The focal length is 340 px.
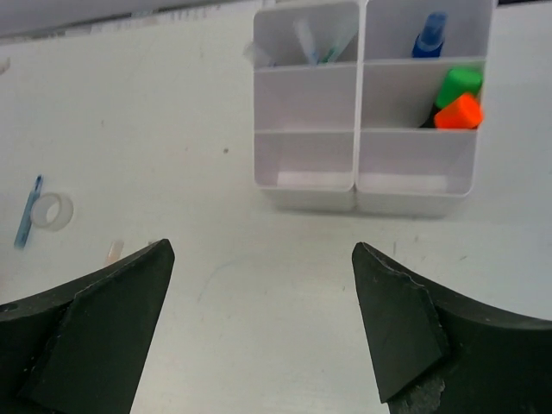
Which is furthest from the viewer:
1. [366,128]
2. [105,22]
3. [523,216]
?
[105,22]

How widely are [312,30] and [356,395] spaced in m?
0.34

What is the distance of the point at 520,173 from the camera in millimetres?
334

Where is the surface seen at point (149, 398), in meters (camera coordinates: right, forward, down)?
(-0.137, 0.360, 0.202)

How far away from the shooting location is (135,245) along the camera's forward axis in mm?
417

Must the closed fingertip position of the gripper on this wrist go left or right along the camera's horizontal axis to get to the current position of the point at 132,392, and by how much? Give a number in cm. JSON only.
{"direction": "left", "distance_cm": 4.1}

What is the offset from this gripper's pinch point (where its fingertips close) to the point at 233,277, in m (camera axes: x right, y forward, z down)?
(-0.042, 0.227, 0.056)

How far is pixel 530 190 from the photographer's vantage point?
0.33 meters

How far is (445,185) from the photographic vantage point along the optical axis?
0.34 meters

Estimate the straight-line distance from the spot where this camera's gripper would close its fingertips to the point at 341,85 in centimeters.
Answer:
21.6

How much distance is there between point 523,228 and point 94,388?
14.51 inches

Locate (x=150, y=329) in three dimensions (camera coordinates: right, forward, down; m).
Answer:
(-0.047, 0.126, 0.044)

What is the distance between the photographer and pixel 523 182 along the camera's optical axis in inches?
13.03

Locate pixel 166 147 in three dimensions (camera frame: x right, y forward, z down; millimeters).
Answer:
(-145, 447, -86)

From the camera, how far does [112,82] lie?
1.659ft

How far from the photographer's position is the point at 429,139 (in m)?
0.28

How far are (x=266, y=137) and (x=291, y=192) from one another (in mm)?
57

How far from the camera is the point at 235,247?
1.263 ft

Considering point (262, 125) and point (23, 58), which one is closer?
point (262, 125)

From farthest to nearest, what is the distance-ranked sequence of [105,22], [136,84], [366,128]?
1. [105,22]
2. [136,84]
3. [366,128]

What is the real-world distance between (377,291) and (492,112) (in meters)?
0.34

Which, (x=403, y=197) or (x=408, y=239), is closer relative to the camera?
(x=403, y=197)

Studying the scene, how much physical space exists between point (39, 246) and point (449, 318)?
20.65 inches

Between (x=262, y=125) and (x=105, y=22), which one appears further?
(x=105, y=22)

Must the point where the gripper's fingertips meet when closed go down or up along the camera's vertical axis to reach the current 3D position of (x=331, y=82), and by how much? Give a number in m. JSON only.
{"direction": "up", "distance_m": 0.134}

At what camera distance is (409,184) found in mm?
351

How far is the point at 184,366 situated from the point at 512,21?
0.53 m
